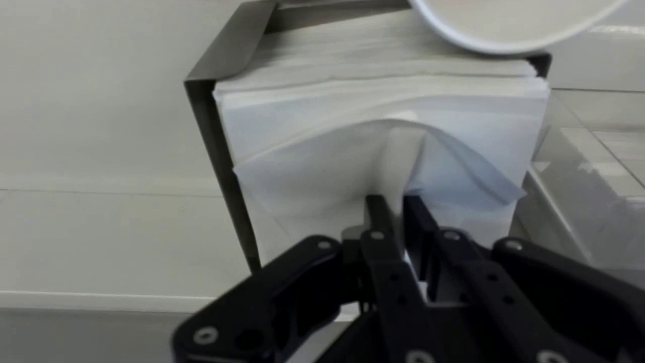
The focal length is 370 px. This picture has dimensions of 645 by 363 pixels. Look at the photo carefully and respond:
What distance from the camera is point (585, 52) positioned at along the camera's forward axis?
0.798ft

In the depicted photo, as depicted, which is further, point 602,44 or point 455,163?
point 602,44

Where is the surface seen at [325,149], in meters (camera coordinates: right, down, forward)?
(0.000, -0.013, 0.149)

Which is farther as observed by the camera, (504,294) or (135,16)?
(135,16)

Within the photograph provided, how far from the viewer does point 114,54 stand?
25.2 cm

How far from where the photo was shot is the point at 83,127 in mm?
290

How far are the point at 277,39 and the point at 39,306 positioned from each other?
0.818 feet

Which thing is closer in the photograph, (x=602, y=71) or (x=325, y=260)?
(x=325, y=260)

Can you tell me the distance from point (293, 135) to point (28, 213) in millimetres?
292

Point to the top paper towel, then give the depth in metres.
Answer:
(323, 169), 0.154 metres

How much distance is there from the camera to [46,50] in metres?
0.252

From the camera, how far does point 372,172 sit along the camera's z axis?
155mm

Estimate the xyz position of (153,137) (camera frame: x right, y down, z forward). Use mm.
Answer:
(-136, -36, 294)

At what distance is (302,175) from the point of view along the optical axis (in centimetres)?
15.7

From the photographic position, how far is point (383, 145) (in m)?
0.147

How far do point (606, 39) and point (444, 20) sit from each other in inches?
7.08

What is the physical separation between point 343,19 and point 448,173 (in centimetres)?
12.3

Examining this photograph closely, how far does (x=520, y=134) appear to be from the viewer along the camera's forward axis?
0.462 ft
